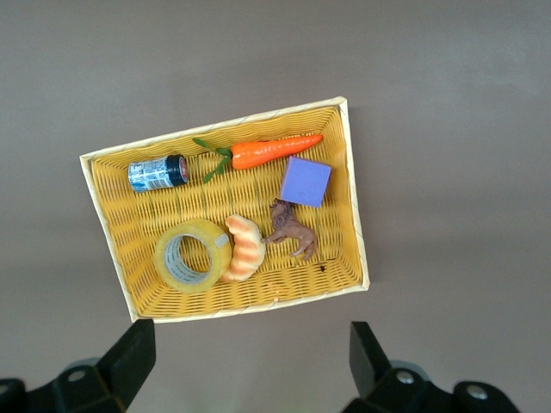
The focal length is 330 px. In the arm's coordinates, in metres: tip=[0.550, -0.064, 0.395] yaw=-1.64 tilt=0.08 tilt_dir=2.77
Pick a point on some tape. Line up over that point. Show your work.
Tape: pixel (190, 281)
Spot straight below the gripper: (273, 201)
Gap right in the image ≈ -0.132 m
Gap up in the image ≈ -0.123 m
Image right, in the arm's axes = (cos(yaw), sin(yaw)) = (cos(-1.64), sin(-1.64)) = (-0.069, -0.998)
Image up, in the arm's axes = (-sin(yaw), cos(yaw)) = (0.998, -0.069)
Move = gap right * image right + gap up * image up = -0.132 * (-0.069, -0.998) + (-0.123) * (0.998, -0.069) = (-0.114, 0.140) m
Goal = tip + move = (0.550, -0.064) + (-0.114, 0.140) = (0.436, 0.076) m
Length of the move = sqrt((-0.114)^2 + 0.140^2) = 0.181 m
Already lined up (within 0.02 m)? 0.181 >= 0.02, so no
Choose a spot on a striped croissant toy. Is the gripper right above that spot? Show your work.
Striped croissant toy: pixel (250, 249)
Spot straight below the gripper: (273, 201)
Gap right in the image ≈ -0.038 m
Gap up in the image ≈ -0.076 m
Image right, in the arm's axes = (cos(yaw), sin(yaw)) = (cos(-1.64), sin(-1.64)) = (-0.069, -0.998)
Image up, in the arm's axes = (-sin(yaw), cos(yaw)) = (0.998, -0.069)
Move = gap right * image right + gap up * image up = -0.038 * (-0.069, -0.998) + (-0.076) * (0.998, -0.069) = (-0.073, 0.043) m
Goal = tip + move = (0.550, -0.064) + (-0.073, 0.043) = (0.477, -0.021) m
Length of the move = sqrt((-0.073)^2 + 0.043^2) = 0.085 m
Lined up (within 0.02 m)? 0.085 >= 0.02, so no
